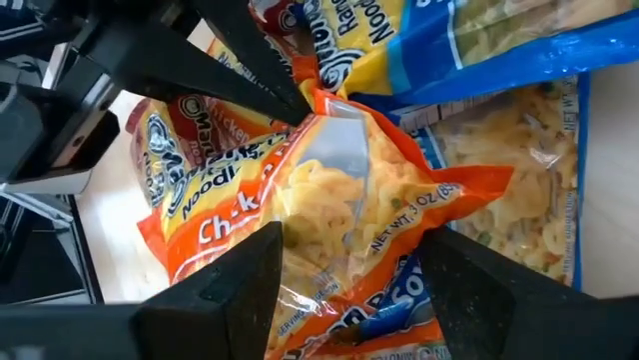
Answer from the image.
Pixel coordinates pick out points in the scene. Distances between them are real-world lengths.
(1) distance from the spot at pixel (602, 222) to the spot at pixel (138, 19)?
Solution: That's roughly 7.5 in.
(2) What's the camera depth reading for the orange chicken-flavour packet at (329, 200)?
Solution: The camera is 3.9 in from the orange chicken-flavour packet at (329, 200).
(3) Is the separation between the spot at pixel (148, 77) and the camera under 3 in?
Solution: no
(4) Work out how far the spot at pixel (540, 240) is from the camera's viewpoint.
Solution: 4.4 in, roughly.
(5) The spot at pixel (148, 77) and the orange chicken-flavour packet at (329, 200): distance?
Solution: Roughly 3.6 in in a straight line.
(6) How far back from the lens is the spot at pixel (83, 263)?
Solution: Estimated at 15.3 in.
